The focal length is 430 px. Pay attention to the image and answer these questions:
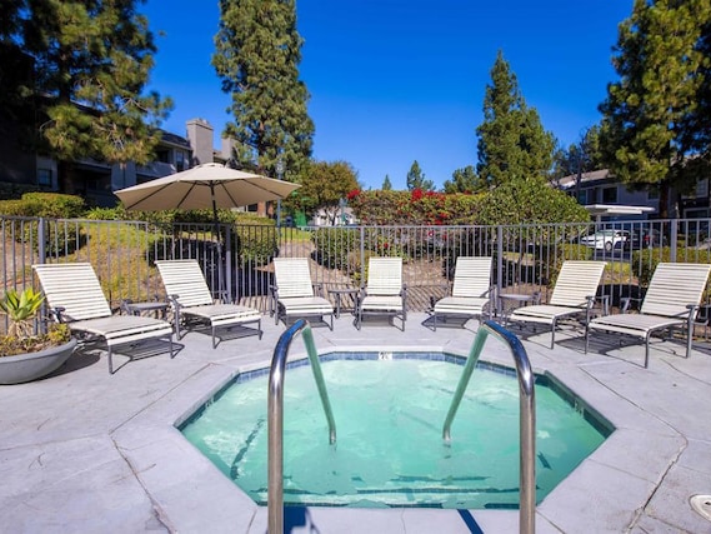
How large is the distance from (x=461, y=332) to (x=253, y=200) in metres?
4.50

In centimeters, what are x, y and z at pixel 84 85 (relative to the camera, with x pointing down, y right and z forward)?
(-693, -1036, 1674)

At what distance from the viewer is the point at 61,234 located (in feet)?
37.7

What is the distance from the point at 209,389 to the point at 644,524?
355cm

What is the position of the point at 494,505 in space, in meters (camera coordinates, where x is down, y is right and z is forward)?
(1.52, 0.89, 2.71)

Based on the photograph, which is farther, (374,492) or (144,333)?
(144,333)

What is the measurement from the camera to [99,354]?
5.58 metres

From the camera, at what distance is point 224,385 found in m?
4.53

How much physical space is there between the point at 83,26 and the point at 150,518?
18.8 m

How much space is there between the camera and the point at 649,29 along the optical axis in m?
16.5

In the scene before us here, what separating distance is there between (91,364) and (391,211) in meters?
10.1

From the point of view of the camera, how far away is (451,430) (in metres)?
3.83

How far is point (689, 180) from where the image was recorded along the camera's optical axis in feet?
60.5

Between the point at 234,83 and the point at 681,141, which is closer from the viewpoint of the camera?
the point at 681,141

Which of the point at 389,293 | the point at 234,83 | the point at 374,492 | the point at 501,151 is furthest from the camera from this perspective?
the point at 501,151

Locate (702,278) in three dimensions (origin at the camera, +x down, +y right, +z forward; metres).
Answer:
(0.15, 4.51, 5.45)

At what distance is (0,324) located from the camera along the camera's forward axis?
27.7ft

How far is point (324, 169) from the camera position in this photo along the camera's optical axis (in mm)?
25658

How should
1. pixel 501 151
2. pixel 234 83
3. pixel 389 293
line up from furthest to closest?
pixel 501 151 → pixel 234 83 → pixel 389 293

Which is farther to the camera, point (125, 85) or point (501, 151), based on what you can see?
point (501, 151)

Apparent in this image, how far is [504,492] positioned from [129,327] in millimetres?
4261

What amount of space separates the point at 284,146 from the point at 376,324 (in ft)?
62.4

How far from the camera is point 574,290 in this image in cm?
660
